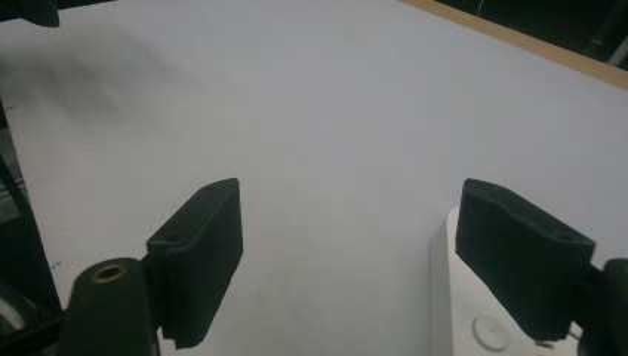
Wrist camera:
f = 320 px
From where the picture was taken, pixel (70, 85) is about 314 mm away.
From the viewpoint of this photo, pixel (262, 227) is 210 mm away.
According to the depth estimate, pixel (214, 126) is 278 mm from the camera.
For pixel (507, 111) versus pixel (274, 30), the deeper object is pixel (274, 30).
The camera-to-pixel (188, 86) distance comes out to 318 mm.
